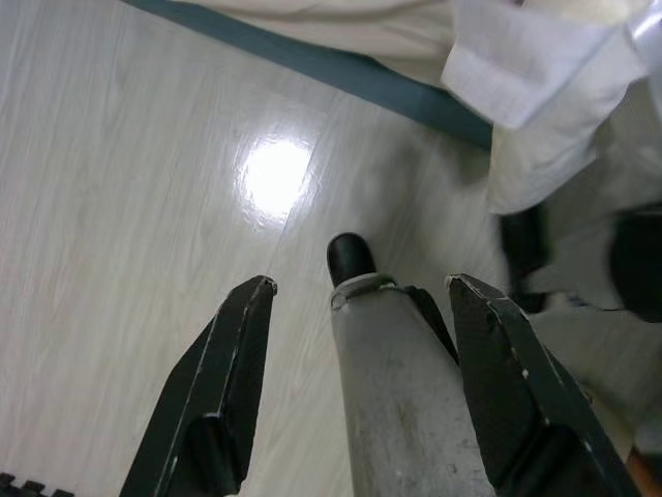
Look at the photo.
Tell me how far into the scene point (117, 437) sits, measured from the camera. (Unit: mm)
689
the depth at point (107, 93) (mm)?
614
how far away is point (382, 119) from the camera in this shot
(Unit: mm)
617
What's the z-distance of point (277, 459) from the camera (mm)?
685
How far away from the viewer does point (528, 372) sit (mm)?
73
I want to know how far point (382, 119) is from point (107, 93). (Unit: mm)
405
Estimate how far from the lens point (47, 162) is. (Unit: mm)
631
